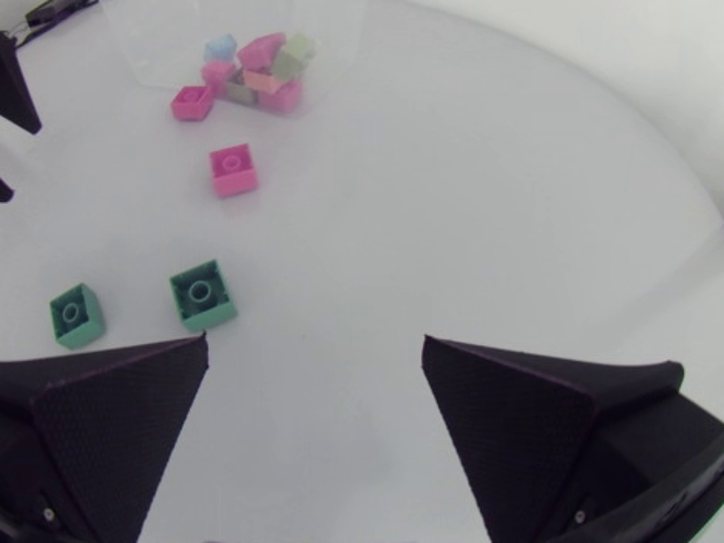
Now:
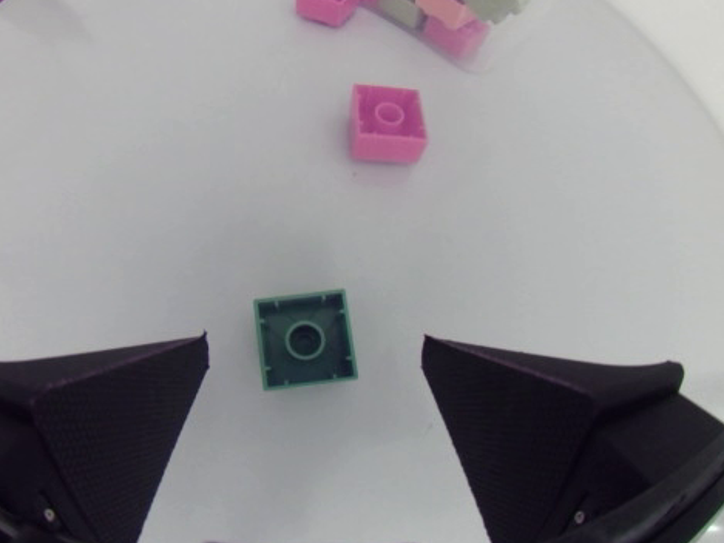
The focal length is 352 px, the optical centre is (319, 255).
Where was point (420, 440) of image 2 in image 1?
[298, 347]
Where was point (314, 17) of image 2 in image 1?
[185, 117]
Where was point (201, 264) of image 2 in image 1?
[141, 279]
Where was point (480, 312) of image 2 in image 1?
[319, 259]
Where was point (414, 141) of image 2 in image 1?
[247, 172]
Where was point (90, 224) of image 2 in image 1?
[70, 278]
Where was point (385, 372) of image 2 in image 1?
[260, 309]
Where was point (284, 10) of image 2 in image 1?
[165, 118]
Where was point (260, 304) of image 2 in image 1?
[171, 280]
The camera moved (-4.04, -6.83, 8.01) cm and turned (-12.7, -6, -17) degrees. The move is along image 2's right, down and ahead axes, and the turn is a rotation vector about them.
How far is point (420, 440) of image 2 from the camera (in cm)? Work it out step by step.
Same point in image 1: (298, 347)
Lens distortion: too large to triangulate
Estimated depth: about 12.4 cm
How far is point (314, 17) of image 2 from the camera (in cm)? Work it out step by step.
Same point in image 1: (185, 117)
Lens distortion: too large to triangulate
Estimated depth: about 18.7 cm
